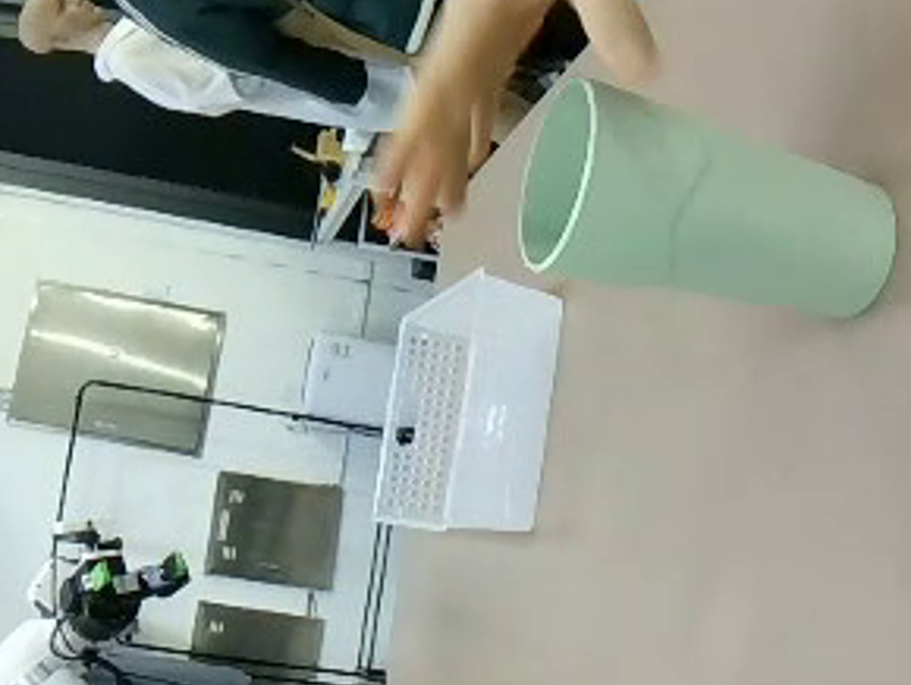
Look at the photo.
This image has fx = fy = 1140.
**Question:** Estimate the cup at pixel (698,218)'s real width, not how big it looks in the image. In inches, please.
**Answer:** The real-world width of the cup at pixel (698,218) is close to 2.8 in.

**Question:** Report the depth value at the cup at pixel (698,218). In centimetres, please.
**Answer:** The distance between the lens and the cup at pixel (698,218) is 45.3 cm.

